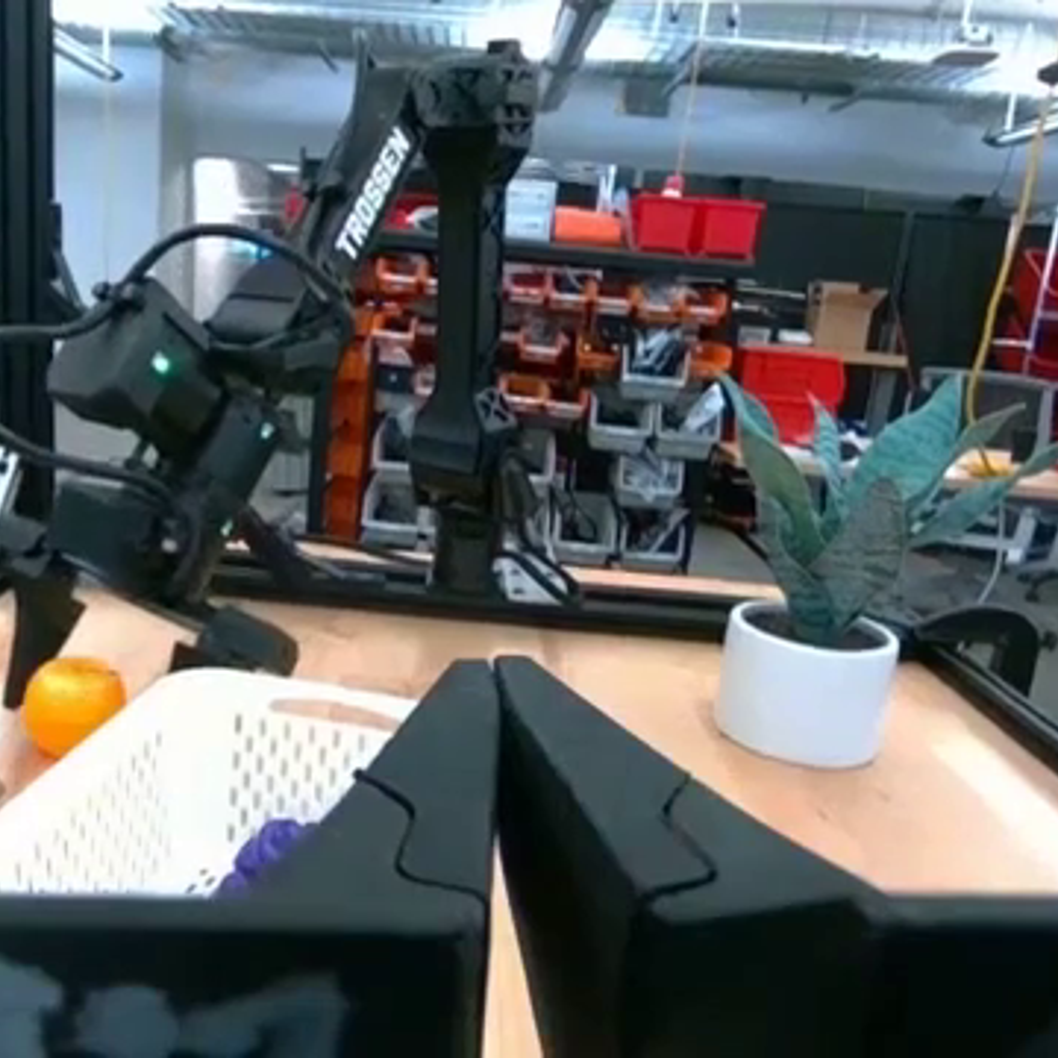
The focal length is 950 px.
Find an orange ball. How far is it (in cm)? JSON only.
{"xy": [74, 692], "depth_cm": 49.0}
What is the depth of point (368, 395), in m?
2.490
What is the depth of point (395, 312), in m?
2.367
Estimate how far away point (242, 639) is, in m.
0.484
